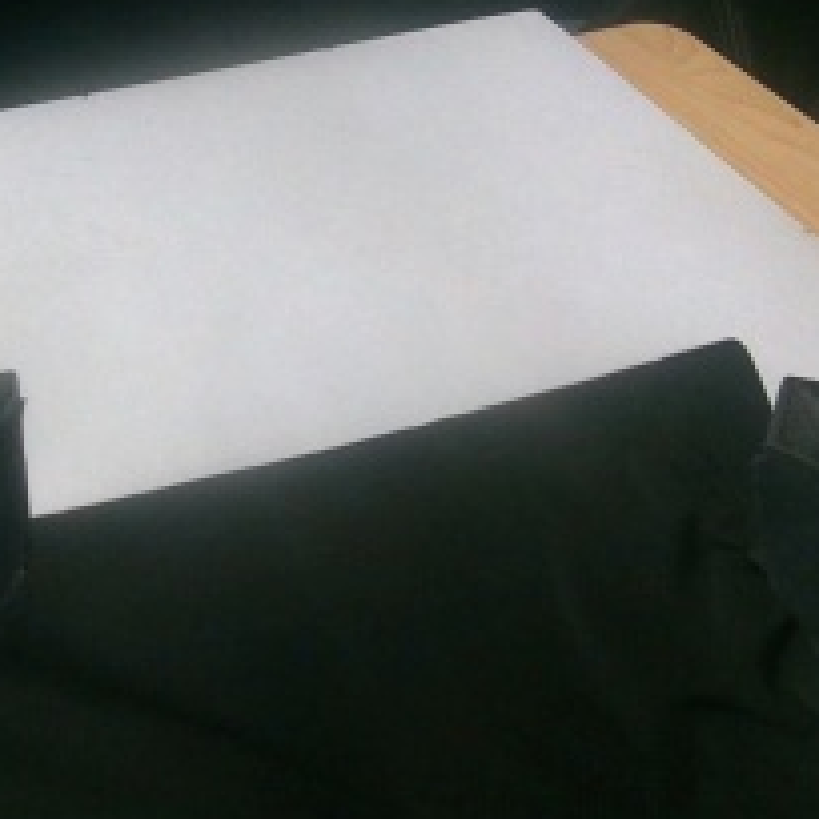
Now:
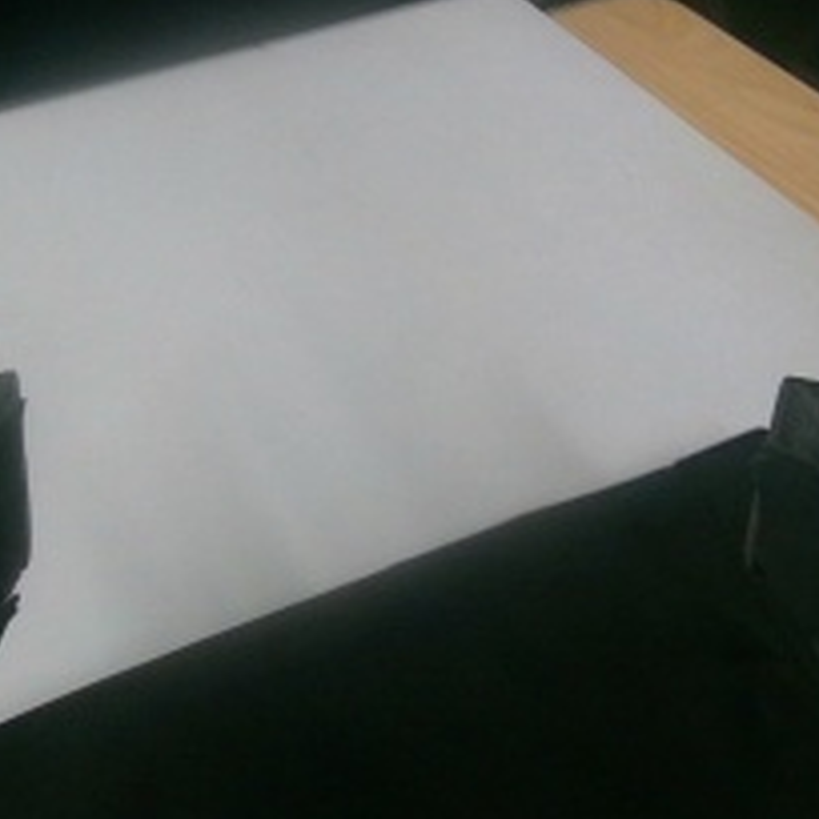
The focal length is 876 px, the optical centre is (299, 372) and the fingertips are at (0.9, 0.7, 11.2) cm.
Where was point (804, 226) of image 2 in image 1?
[773, 215]
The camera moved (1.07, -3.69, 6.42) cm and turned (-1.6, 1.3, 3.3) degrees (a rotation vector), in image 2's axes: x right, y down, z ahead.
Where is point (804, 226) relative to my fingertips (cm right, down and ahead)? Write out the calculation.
Match in image 1: (773, 215)
Lens distortion: small
Without the rotation = (773, 215) rotated by (1.6, -1.3, -3.3) degrees = (740, 165)
Parallax in x = 740 - 804 = -64 px
Pixels from centre = 740 - 299 = 441 px
Depth = (focal length · move right - pixels from centre · move ahead) / parallax = (876 · 1.07 - 441 · 6.42) / (-64) = (937.32 - 2831.22) / (-64) = -1893.9 / (-64) = 29.6 cm
Right of the camera ≈ 17.3 cm
Down from the camera ≈ -4.9 cm
From the fingertips = (right, down, depth) - fingertips = (17.3, -4.9, 29.6) - (0.9, 0.7, 11.2) = (16.4, -5.6, 18.4) cm
Would the fingertips close on that exact spot? no
